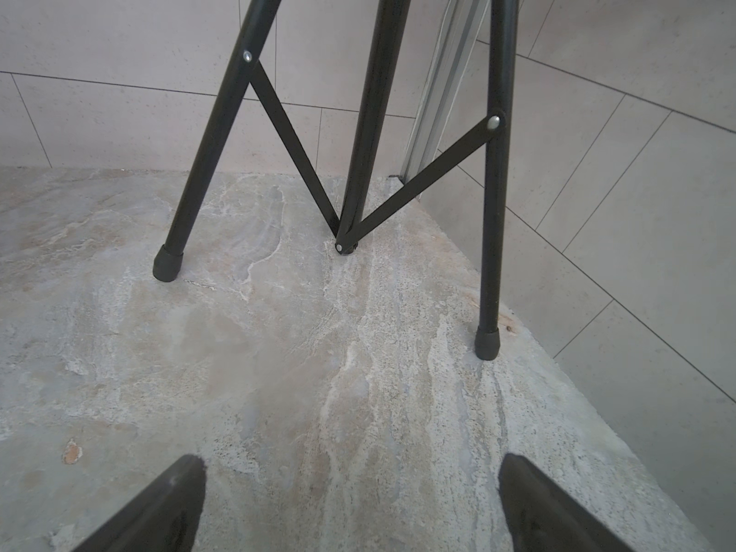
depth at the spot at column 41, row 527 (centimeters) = 12.9
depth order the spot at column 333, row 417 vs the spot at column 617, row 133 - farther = spot at column 617, row 133
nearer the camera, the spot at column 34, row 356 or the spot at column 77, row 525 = spot at column 77, row 525
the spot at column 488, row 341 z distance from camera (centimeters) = 24.7
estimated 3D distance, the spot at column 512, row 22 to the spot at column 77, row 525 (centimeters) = 31.5
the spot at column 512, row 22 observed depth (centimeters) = 17.2
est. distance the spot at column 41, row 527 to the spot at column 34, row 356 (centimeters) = 9.9
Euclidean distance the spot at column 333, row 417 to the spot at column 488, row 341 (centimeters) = 13.3
